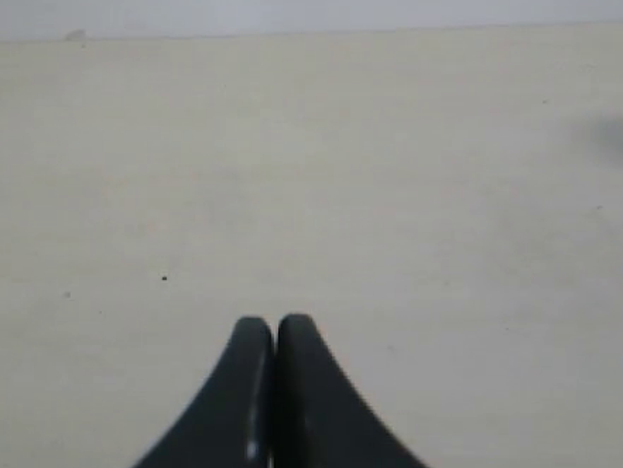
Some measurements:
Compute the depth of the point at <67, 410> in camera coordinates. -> around 32.1 centimeters
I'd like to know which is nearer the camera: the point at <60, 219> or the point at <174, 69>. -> the point at <60, 219>
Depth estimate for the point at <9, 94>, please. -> around 57.4 centimeters
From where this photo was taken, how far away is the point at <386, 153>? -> around 48.6 centimeters
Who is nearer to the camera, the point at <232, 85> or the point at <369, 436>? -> the point at <369, 436>
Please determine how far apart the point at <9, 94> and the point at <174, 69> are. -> around 14.0 centimeters
